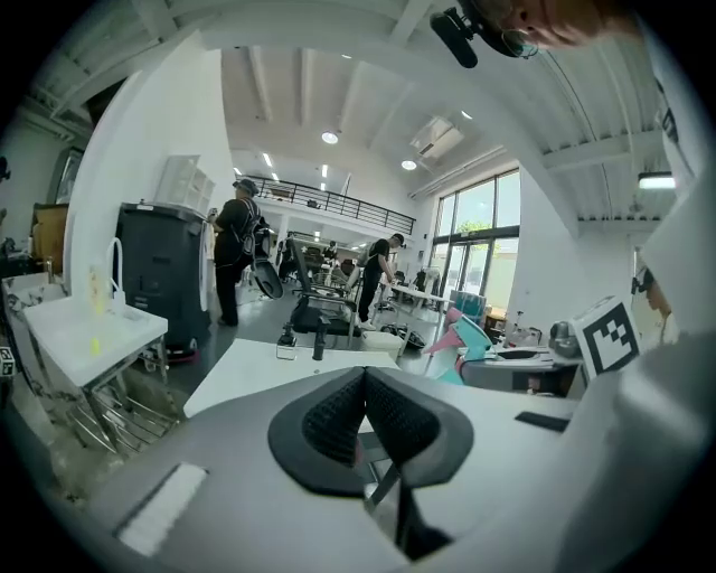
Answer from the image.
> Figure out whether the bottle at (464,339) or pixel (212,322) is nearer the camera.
The bottle at (464,339).
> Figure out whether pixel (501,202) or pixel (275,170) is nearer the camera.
Pixel (501,202).
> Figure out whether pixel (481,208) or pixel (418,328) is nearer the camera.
Pixel (418,328).
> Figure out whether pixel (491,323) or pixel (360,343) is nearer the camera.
Pixel (360,343).
